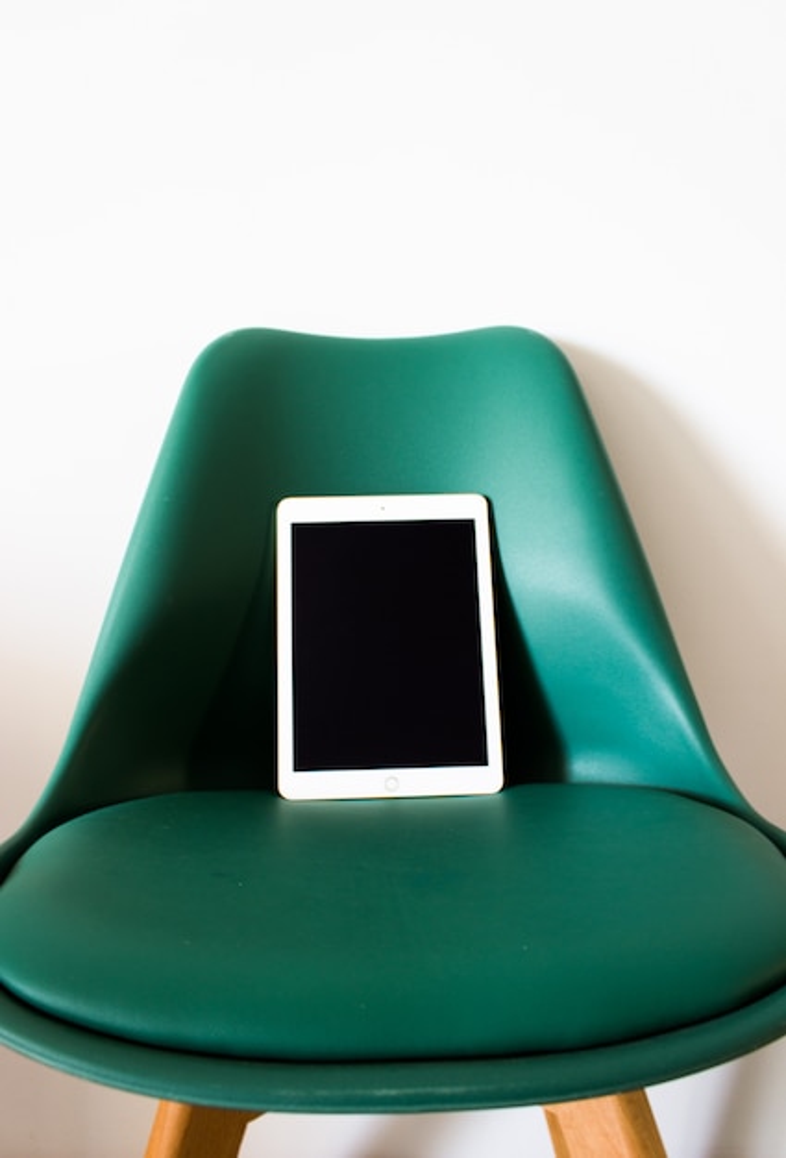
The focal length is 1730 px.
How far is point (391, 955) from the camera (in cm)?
95.3
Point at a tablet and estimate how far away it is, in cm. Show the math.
Pixel: (387, 646)
Edge pixels: (383, 498), (391, 794)
Apparent size = sqrt((391 - 383)^2 + (794 - 498)^2) = 296 px
Actual size ≈ 22.4 cm
Depth = focal length * actual size / apparent size = 1730 * 22.4 / 296 = 130.9 cm
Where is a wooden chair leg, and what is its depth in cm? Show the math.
Pixel: (605, 1127)
Edge pixels: (548, 1125), (657, 1129)
Apparent size = sqrt((657 - 548)^2 + (1129 - 1125)^2) = 109 px
Actual size ≈ 7.5 cm
Depth = focal length * actual size / apparent size = 1730 * 7.5 / 109 = 119.0 cm
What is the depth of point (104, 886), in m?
1.027
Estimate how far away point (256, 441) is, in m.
1.369
